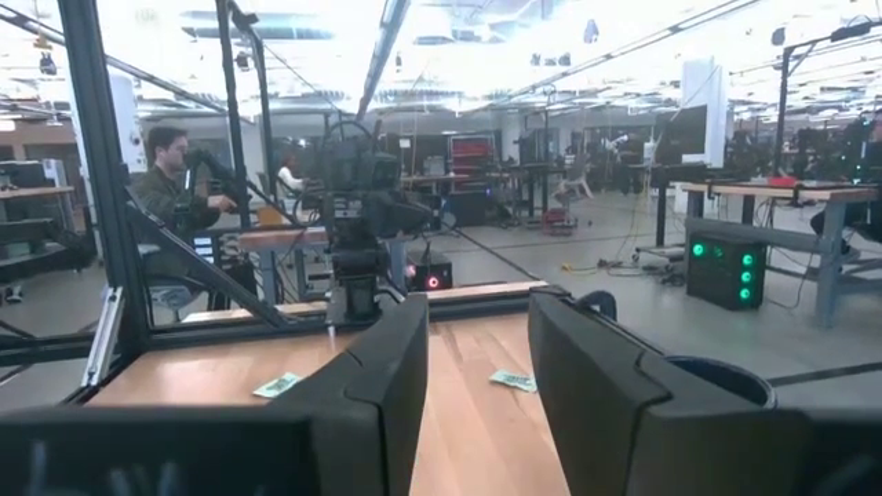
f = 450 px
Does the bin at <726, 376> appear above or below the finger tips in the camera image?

below

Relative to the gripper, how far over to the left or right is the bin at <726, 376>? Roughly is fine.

right 24 centimeters

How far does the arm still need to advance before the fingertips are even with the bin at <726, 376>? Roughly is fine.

23 centimeters

